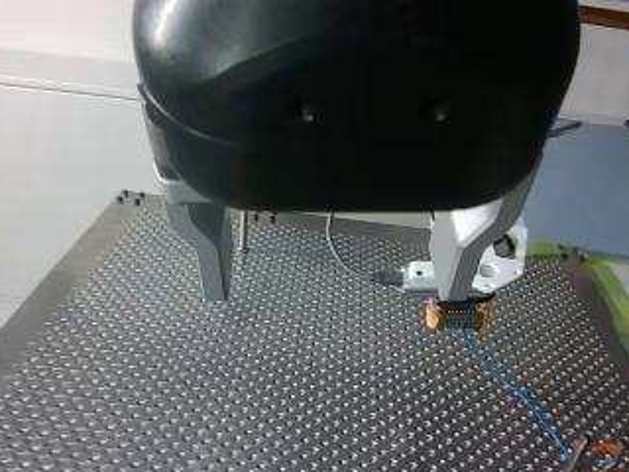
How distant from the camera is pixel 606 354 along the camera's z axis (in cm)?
80.1

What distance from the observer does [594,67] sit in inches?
61.52

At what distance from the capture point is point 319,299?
84.1cm

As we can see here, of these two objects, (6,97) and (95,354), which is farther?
(6,97)

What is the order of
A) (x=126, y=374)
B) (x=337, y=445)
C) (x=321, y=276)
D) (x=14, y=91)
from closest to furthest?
(x=337, y=445) < (x=126, y=374) < (x=321, y=276) < (x=14, y=91)

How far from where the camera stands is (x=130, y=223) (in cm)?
97.5

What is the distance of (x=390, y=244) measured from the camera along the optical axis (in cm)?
100.8

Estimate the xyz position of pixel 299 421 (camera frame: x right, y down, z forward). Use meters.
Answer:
(-0.016, 0.200, 0.637)

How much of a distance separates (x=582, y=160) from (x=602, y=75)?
36.6cm

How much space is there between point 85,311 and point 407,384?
16.42 inches

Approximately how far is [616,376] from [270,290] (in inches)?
18.18

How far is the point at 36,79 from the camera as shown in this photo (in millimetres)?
1475

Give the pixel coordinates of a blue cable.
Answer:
[533, 408]

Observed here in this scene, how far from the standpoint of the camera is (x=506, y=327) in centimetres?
83.2

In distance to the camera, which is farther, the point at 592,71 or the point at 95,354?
the point at 592,71

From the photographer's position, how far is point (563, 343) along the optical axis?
81.5 centimetres

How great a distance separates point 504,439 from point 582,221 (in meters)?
0.64

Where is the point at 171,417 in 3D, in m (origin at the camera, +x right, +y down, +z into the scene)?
(-0.150, 0.192, 0.620)
